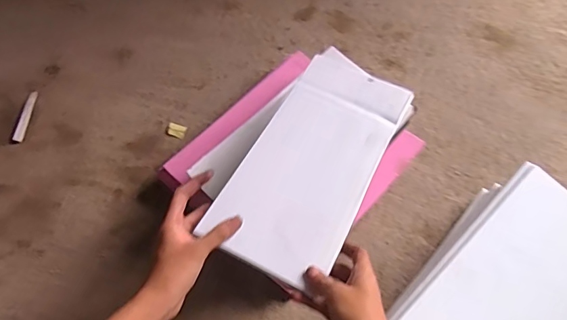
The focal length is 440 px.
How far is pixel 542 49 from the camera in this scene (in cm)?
81.2

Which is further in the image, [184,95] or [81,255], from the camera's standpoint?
[184,95]

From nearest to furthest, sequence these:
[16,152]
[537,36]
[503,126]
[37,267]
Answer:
[37,267]
[16,152]
[503,126]
[537,36]

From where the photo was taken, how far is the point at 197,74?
0.748 m

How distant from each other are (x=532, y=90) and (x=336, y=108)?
0.443 m

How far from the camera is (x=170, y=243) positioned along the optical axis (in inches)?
16.37

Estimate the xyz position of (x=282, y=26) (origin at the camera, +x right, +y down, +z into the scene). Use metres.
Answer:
(-0.002, -0.244, 0.807)

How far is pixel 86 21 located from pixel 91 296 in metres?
0.482

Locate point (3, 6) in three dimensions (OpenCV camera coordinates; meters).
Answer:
(-0.491, -0.268, 0.774)

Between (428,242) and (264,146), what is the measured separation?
0.301 metres

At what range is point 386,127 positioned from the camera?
1.728 ft

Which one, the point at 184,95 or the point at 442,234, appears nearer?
the point at 442,234

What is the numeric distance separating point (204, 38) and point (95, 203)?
34.3 cm

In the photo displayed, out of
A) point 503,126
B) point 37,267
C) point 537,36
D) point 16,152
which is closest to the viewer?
point 37,267

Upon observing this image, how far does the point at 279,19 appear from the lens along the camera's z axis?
2.662ft

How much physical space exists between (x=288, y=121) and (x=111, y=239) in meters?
0.296

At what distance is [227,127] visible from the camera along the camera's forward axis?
63.5 cm

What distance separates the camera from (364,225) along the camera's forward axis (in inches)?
25.28

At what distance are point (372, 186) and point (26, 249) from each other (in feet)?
1.598

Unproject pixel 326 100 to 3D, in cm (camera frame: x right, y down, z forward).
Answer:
(5.2, -7.2, 54.0)

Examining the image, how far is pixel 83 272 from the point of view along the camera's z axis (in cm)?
58.1

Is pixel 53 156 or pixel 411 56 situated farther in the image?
pixel 411 56

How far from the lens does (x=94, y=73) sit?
72.6 cm
